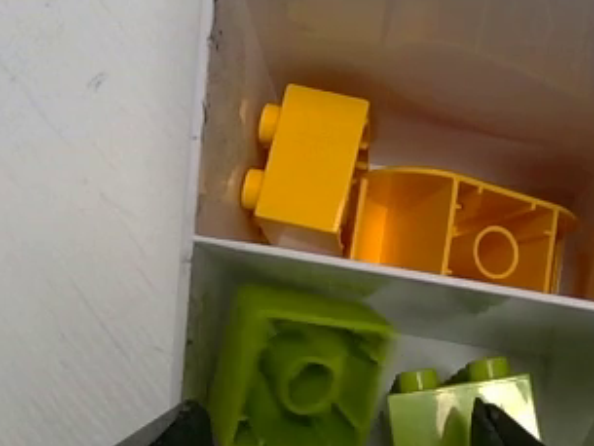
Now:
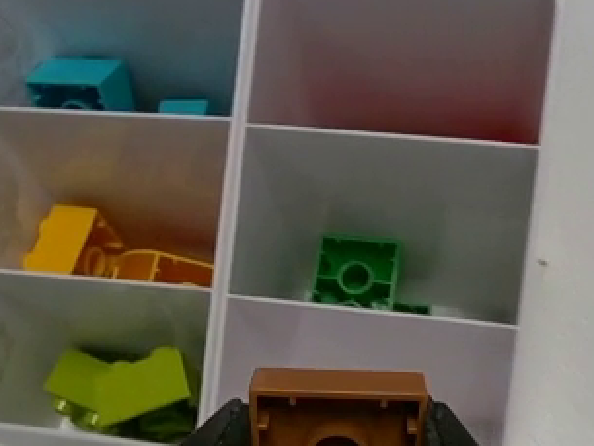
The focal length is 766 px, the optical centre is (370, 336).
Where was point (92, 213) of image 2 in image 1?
[362, 110]
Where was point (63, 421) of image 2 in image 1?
hidden
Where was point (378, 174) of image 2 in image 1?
out of view
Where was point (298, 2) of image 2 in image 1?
out of view
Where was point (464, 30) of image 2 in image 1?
out of view
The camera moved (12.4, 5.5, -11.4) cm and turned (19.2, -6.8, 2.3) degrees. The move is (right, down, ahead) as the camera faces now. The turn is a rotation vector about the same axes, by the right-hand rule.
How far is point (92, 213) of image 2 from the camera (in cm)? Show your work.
Same point in image 1: (362, 110)
Lens distortion: small
Without the rotation = (362, 110) rotated by (-19.2, 6.8, -2.3) degrees = (449, 371)
Shift in x = 449 − 92 = 357 px
Pixels from centre = 449 − 370 = 79 px
Depth = (focal length × move right − pixels from centre × move ahead) ÷ shift = (766 × 12.4 − 79 × (-11.4)) ÷ 357 = (9498.4 − (-900.6)) ÷ 357 = 10399 ÷ 357 = 29.1 cm
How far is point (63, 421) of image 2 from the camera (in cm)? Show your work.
Same point in image 1: hidden, so can't triangulate
Estimated depth ≈ 32.6 cm
